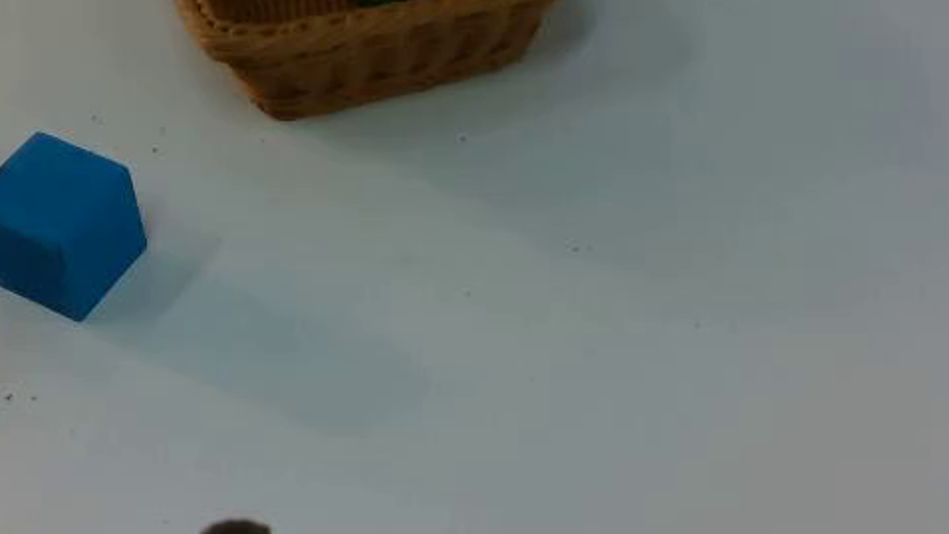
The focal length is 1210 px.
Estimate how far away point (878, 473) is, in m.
0.436
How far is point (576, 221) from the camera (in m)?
0.524
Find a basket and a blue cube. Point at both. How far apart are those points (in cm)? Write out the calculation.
Basket: pixel (308, 50), depth ≈ 51.9 cm
Blue cube: pixel (56, 223), depth ≈ 47.6 cm
Difference in the image plane ≈ 12.4 cm
Depth difference = 51.9 - 47.6 = 4.3 cm
Total distance = sqrt(difference in the image plane^2 + depth difference^2) = sqrt(12.4^2 + 4.3^2) = 13.1 cm
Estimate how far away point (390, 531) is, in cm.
43.3
